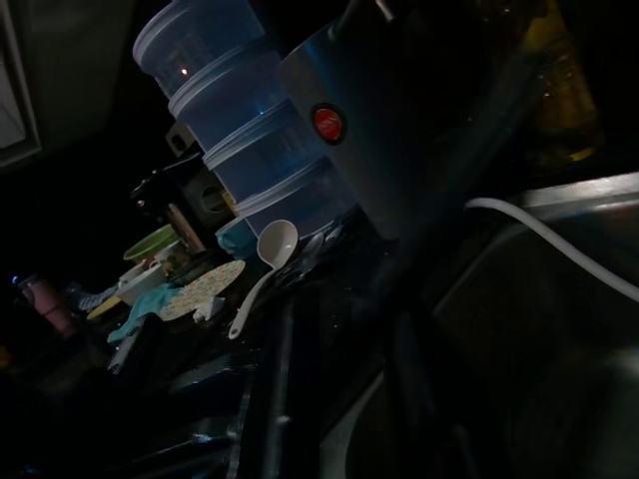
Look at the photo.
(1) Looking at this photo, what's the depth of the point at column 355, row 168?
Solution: Its depth is about 0.447m.
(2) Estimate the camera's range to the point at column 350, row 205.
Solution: The camera is 0.650m from the point at column 350, row 205.
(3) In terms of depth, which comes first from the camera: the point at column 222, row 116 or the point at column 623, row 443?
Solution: The point at column 623, row 443 is closest.
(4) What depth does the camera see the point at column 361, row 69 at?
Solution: Approximately 0.403m.
